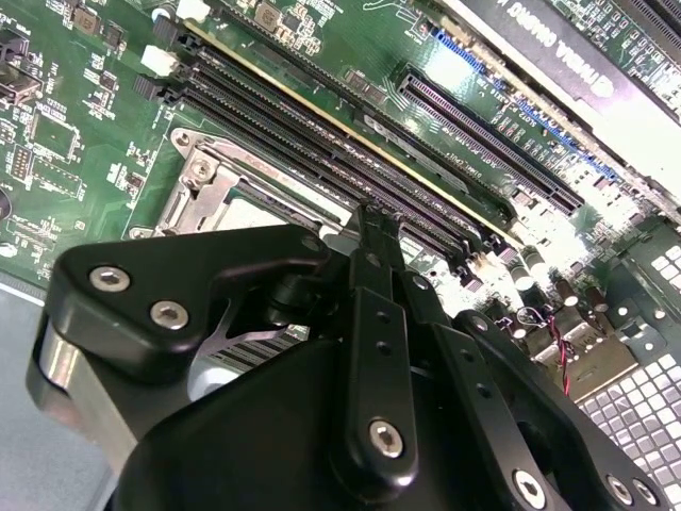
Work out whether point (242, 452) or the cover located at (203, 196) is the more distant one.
The cover located at (203, 196).
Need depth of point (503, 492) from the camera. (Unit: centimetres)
6.2 centimetres.
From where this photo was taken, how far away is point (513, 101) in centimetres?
15.6 centimetres.
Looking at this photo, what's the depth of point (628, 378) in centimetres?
18.3 centimetres.
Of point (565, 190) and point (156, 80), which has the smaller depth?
Point (156, 80).
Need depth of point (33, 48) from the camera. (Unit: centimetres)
15.2 centimetres.
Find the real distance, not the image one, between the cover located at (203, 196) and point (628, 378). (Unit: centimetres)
20.0 centimetres.
